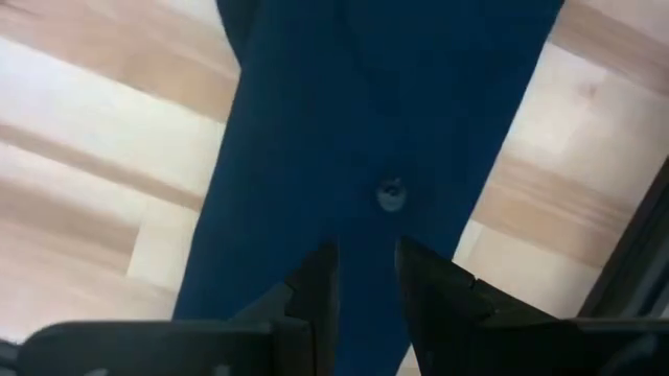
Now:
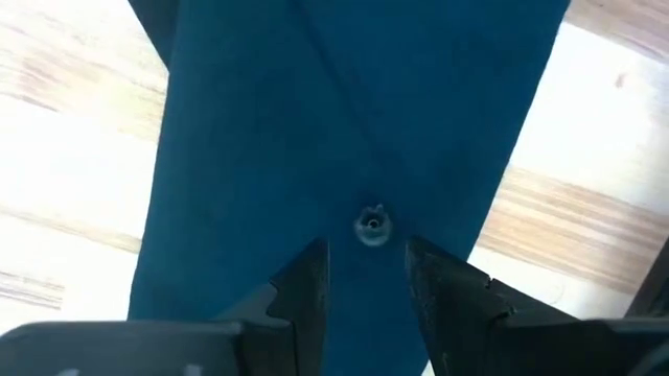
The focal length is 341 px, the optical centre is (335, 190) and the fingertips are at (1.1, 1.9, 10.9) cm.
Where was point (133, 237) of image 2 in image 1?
[197, 196]
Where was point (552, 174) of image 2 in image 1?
[535, 163]
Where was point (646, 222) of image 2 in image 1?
[610, 208]
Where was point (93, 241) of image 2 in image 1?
[165, 199]
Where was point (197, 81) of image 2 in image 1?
[262, 74]
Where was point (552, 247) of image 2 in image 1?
[534, 224]
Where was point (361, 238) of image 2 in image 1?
[381, 204]
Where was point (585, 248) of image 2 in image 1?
[561, 226]
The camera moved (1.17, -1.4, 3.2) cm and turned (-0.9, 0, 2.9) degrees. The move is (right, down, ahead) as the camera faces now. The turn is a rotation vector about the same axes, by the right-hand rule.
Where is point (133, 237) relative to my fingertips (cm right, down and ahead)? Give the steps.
In image 1: (197, 196)
Lens distortion: small
With the camera's turn undone = (197, 196) rotated by (0.9, 0, -2.9) degrees = (197, 198)
Disparity in x = 197 − 133 = 64 px
Pixels from centre = 197 − 335 = -138 px
Depth = (focal length × move right − pixels from centre × move ahead) / disparity = (341 × 1.17 − (-138) × 3.2) / 64 = (398.97 − (-441.6)) / 64 = 840.57 / 64 = 13.1 cm
Right of the camera = (x − centre x) × depth / focal length = (133 − 335) × 13.1 / 341 = -7.8 cm
Down from the camera = (y − centre y) × depth / focal length = (237 − 190) × 13.1 / 341 = 1.8 cm
From the fingertips = (right, down, depth) − fingertips = (-7.8, 1.8, 13.1) − (1.1, 1.9, 10.9) = (-8.9, -0.1, 2.2) cm
Between the fingers? no
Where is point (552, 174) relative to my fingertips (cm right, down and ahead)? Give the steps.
In image 1: (535, 163)
Lens distortion: small
With the camera's turn undone = (535, 163) rotated by (0.9, 0, -2.9) degrees = (534, 147)
Disparity in y = 147 − 174 = -27 px
Pixels from centre = 147 − 190 = -43 px
Depth = (focal length × move down − pixels from centre × move ahead) / disparity = (341 × (-1.4) − (-43) × 3.2) / (-27) = (-477.4 − (-137.6)) / (-27) = -339.8 / (-27) = 12.6 cm
Right of the camera = (x − centre x) × depth / focal length = (552 − 335) × 12.6 / 341 = 8.0 cm
Down from the camera = (y − centre y) × depth / focal length = (174 − 190) × 12.6 / 341 = -0.6 cm
From the fingertips = (right, down, depth) − fingertips = (8.0, -0.6, 12.6) − (1.1, 1.9, 10.9) = (6.9, -2.5, 1.7) cm
Between the fingers? no
